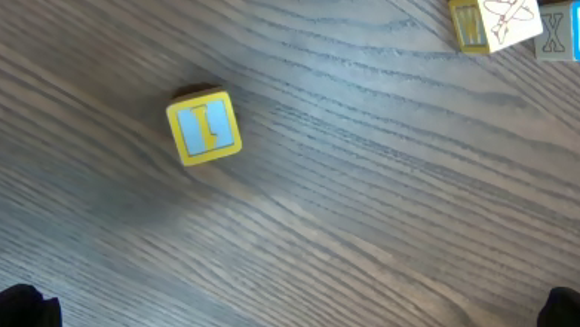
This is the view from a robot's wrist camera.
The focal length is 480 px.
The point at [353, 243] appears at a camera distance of 28.4 centimetres.
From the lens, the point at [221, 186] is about 26.3 centimetres away.
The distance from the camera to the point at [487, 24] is 23.6 centimetres.
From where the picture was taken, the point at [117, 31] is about 23.6 centimetres away.
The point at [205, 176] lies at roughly 26.0 centimetres from the camera.
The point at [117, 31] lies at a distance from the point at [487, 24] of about 18.3 centimetres.
